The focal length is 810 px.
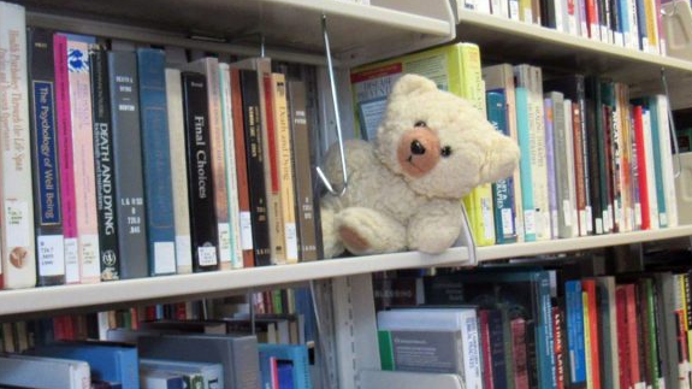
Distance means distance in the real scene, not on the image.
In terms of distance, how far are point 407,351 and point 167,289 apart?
583mm

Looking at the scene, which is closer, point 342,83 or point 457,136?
point 457,136

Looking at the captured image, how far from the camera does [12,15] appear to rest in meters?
0.79

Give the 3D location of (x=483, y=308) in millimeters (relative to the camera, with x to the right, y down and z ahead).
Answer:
(226, 188, 1341)

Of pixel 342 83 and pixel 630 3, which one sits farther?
pixel 630 3

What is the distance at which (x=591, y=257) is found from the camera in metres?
2.00

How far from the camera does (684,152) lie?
2.03m

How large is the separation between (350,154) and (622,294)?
0.75 meters

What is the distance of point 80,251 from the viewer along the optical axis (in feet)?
2.68

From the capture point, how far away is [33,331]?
1082 millimetres

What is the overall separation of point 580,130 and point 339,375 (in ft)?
2.16

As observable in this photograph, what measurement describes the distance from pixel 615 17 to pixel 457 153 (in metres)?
0.76

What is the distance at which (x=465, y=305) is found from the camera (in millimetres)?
1389

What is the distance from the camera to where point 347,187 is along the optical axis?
48.4 inches

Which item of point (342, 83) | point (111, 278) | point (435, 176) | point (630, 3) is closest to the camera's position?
point (111, 278)

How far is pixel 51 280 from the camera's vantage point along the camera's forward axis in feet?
2.59

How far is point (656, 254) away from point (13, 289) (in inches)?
75.9

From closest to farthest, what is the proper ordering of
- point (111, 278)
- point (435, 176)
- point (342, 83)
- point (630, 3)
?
point (111, 278), point (435, 176), point (342, 83), point (630, 3)

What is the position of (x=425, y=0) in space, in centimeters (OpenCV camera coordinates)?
(12, -29, 121)

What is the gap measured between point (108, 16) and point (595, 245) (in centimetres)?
94

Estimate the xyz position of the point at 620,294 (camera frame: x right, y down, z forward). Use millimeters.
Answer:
(560, 204, 1660)

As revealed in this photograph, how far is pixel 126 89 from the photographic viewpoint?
2.86 ft

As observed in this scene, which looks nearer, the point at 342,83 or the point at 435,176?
the point at 435,176
